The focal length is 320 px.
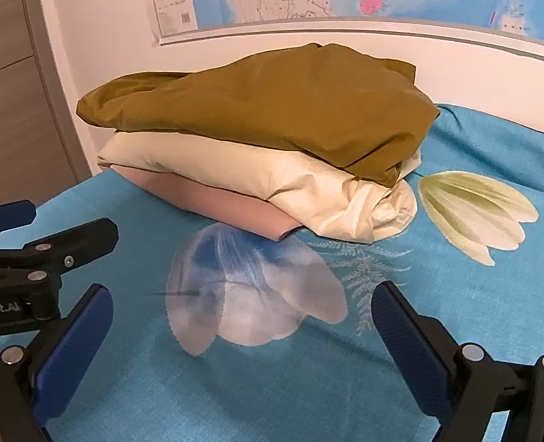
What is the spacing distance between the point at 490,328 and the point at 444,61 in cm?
29.4

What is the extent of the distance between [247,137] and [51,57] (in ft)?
4.051

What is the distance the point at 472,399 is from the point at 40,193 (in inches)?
55.36

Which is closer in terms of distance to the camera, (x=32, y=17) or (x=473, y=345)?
(x=473, y=345)

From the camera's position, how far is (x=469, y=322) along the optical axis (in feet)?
0.579

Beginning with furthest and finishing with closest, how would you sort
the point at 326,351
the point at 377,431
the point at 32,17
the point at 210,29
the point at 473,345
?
the point at 32,17 > the point at 210,29 > the point at 326,351 > the point at 377,431 > the point at 473,345

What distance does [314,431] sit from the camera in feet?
0.454

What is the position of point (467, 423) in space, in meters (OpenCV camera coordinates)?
(0.043, 0.044, 0.049)

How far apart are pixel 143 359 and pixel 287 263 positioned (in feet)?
0.408

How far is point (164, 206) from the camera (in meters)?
0.307

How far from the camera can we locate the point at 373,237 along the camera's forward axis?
9.48 inches

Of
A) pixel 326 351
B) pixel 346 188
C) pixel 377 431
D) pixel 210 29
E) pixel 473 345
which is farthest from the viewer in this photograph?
pixel 210 29

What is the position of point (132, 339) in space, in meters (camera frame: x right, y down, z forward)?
(-0.091, 0.081, 0.189)

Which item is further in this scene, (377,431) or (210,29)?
(210,29)

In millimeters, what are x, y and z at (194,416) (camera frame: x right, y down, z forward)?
(-39, 108, 147)

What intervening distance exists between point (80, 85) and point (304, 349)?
4.014ft

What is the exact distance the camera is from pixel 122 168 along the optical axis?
355mm

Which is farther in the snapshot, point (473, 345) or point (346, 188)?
point (346, 188)

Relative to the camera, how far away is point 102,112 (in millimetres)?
335

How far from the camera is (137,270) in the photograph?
0.795ft

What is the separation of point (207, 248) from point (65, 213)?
18.5 centimetres

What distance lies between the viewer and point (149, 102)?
30.0 cm

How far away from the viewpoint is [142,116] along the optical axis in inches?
11.65
